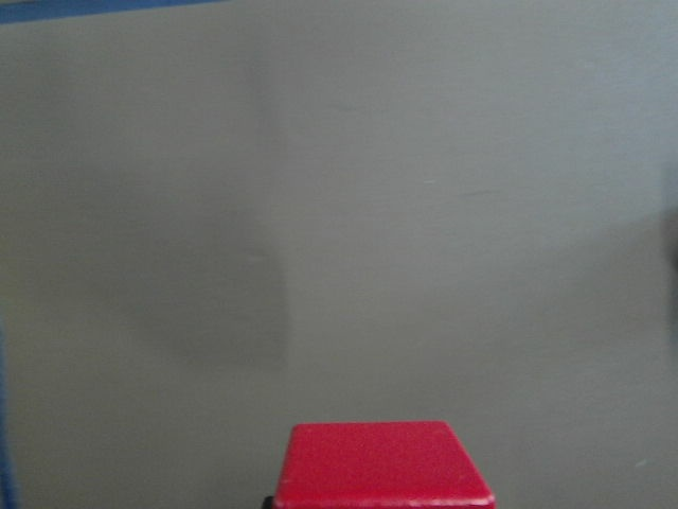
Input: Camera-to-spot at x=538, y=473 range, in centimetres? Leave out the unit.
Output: 27.0
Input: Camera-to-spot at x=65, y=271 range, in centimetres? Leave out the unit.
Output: 25.5
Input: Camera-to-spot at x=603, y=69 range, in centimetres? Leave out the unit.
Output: 25.8
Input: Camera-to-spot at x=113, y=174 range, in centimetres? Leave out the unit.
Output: 25.3
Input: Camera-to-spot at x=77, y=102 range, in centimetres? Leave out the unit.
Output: 25.0
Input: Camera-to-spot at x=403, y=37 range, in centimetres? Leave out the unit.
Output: 25.3
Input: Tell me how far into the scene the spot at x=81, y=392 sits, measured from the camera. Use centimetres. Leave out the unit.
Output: 25.9
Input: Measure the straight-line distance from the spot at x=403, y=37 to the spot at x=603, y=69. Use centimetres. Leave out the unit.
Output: 10.7
